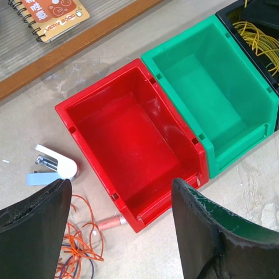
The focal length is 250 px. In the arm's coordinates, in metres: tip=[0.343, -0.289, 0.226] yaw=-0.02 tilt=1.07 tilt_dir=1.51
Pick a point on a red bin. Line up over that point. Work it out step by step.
Red bin: pixel (127, 140)
Spot straight below the gripper: (115, 192)
Error right in the picture ≈ 0.017 m
Error up in the picture ≈ 0.077 m
Picture right, in the arm's axes = (cos(yaw), sin(yaw)) = (cos(-0.02), sin(-0.02)) = (1.000, -0.020)
Picture up, in the arm's axes = (-sin(yaw), cos(yaw)) = (0.020, 1.000)
Move = error right · picture right + error up · picture up = 0.017 · (1.000, -0.020) + 0.077 · (0.020, 1.000) = (0.019, 0.077) m
Goal = tip + move = (0.343, -0.289) + (0.019, 0.077) = (0.362, -0.212) m
Distance to move = √(0.019² + 0.077²) = 0.079 m
Lined up already (within 0.02 m)? 0.079 ≥ 0.02, so no
